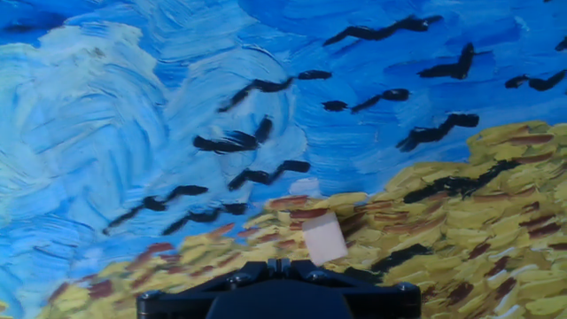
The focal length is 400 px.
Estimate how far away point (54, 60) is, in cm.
34.4
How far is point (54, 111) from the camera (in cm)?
34.8
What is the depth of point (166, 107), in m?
0.34
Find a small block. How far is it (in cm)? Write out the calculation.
Location: (323, 238)
Endpoints: (317, 217), (331, 259)
Size in pixels = √((331 − 317)² + (259 − 217)²) = 44 px
Physical size ≈ 3.6 cm
Distance from the camera = focal length × physical size ÷ size in pixels = 400 × 3.6 ÷ 44 = 32.7 cm
